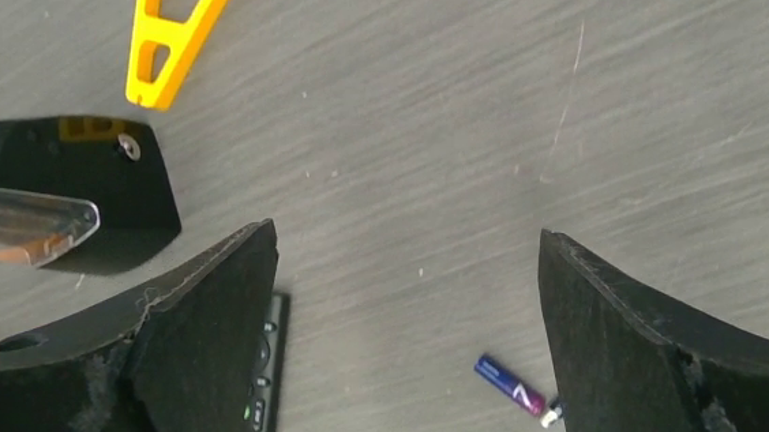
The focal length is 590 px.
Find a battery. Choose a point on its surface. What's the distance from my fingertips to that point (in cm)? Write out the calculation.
Where the fingertips would meet: pixel (404, 241), depth ≈ 14.9 cm
Battery: pixel (531, 401), depth ≈ 32.6 cm
Forward = object depth − fingertip depth = 32.6 − 14.9 = 17.7 cm
Right of the fingertips ≈ 6.6 cm
Down from the fingertips ≈ 10.9 cm
Straight-line distance = √(forward² + right² + down²) = √(17.7² + 6.6² + 10.9²) = 21.8 cm
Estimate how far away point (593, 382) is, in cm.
10.2
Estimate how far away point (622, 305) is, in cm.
9.3
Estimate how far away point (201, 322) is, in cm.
9.8
